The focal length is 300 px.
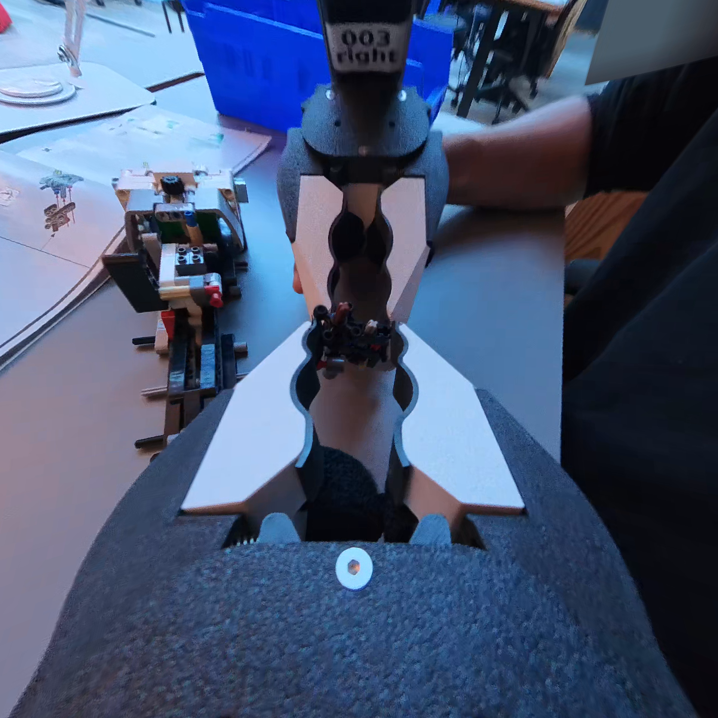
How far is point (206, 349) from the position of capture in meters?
0.181

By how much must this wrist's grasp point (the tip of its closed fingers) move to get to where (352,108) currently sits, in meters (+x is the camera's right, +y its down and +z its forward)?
(-0.004, -0.128, 0.019)

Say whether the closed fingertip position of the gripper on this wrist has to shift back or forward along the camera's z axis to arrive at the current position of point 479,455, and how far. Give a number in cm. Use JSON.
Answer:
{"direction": "back", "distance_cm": 7.9}

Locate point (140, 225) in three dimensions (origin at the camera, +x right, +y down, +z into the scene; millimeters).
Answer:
(-154, -94, 213)

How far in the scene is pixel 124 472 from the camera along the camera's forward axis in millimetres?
162

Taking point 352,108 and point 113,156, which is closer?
point 352,108

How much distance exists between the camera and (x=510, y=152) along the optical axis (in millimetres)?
306

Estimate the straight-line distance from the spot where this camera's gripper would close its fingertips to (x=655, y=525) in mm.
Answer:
188

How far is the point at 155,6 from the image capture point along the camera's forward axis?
3.115 meters

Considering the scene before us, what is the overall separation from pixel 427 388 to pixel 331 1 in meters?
0.170

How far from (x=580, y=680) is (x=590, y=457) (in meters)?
0.213

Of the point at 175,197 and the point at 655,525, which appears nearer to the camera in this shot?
the point at 655,525

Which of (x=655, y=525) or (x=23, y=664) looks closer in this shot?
(x=23, y=664)

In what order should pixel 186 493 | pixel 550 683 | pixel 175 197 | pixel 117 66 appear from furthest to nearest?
pixel 117 66
pixel 175 197
pixel 186 493
pixel 550 683

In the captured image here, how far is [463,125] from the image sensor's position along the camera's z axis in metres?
0.508

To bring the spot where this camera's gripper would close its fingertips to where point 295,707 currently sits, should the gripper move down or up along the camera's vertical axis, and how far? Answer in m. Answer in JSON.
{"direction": "down", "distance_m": 0.057}

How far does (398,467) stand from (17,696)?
17.9 cm

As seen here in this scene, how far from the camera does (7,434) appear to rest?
164 millimetres

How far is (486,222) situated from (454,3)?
2.978m

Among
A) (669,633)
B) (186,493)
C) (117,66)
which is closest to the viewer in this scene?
(186,493)

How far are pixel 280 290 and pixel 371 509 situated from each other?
0.192 metres

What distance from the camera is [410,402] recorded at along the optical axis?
98 millimetres

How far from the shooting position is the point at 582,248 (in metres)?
0.727

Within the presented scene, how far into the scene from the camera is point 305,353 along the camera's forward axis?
0.110 m

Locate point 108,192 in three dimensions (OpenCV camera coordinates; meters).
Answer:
(-0.208, -0.139, 0.251)

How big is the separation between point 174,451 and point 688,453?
0.768 ft

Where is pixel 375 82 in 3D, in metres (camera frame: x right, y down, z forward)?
(0.009, -0.159, 0.174)
